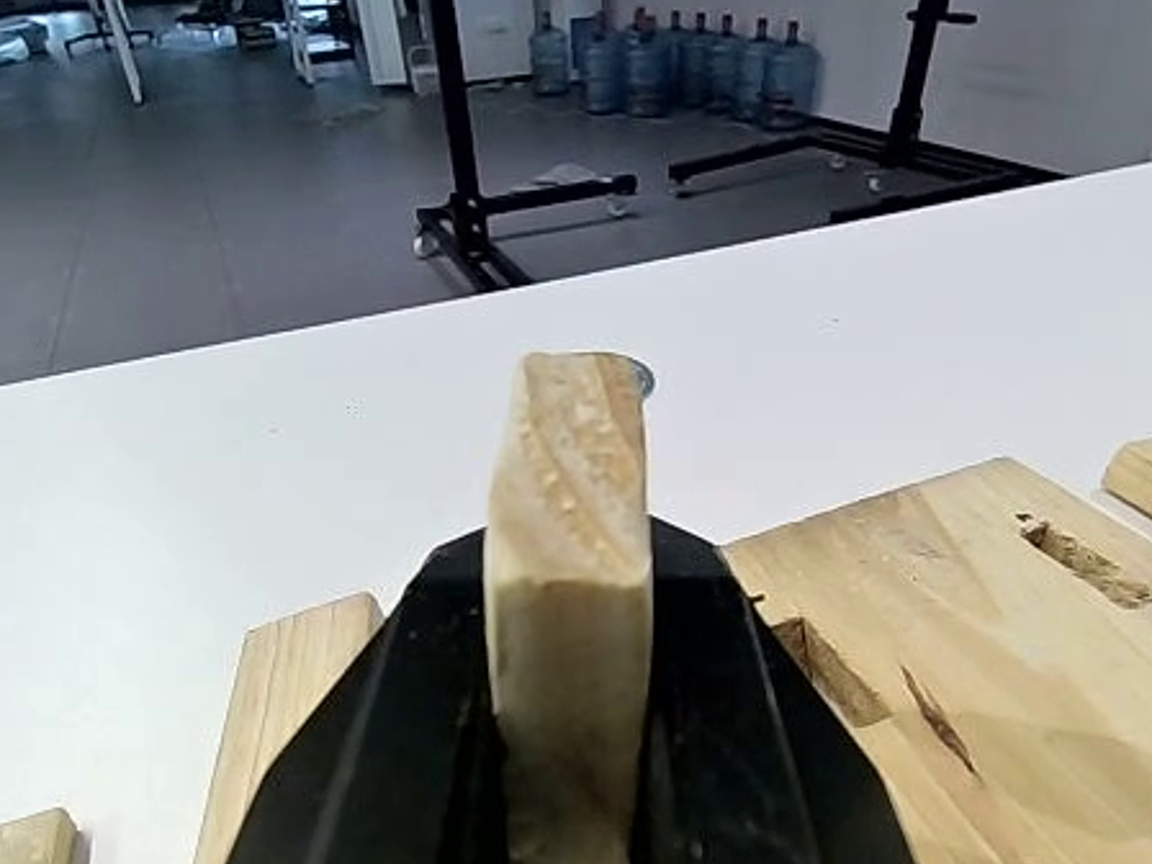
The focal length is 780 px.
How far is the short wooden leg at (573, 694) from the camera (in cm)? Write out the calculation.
Actual size ≈ 1.3 cm
Edges: (489, 694), (646, 694)
Size in the image = 646 − 489 = 157 px
Depth = focal length × actual size / size in the image = 780 × 1.3 / 157 = 6.5 cm
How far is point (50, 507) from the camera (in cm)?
30.4
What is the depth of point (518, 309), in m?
0.441
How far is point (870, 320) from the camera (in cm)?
41.1
